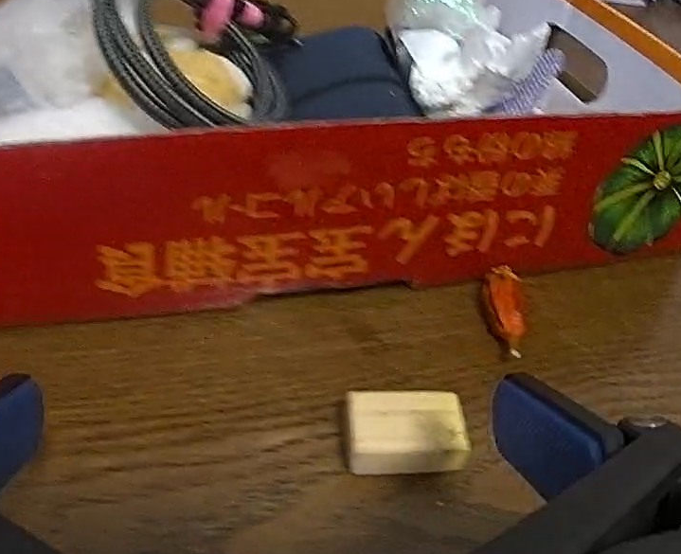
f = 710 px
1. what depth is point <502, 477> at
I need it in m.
Close to 0.195 m.
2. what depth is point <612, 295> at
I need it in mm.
Close to 261 mm.
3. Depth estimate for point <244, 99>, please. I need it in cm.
26.3 cm from the camera.
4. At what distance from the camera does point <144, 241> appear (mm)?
About 206 mm.
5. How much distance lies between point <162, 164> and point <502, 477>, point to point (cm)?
Just about 13.1 cm.
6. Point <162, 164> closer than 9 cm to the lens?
No
